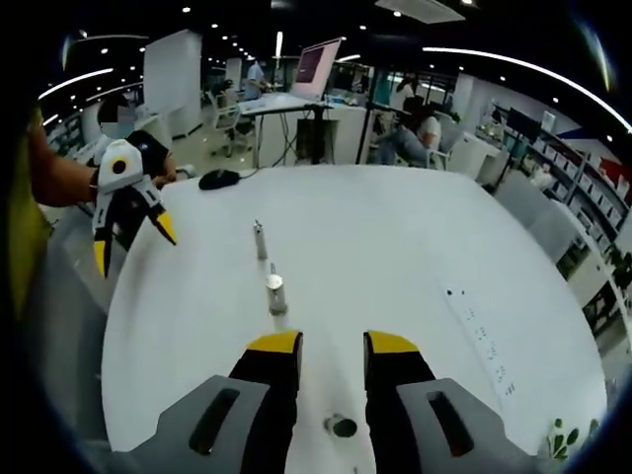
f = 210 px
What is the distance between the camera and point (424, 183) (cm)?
60.9 centimeters
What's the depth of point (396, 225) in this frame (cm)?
42.3 centimeters
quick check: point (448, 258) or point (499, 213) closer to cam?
Point (448, 258)
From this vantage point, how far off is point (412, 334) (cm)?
25.0 centimeters
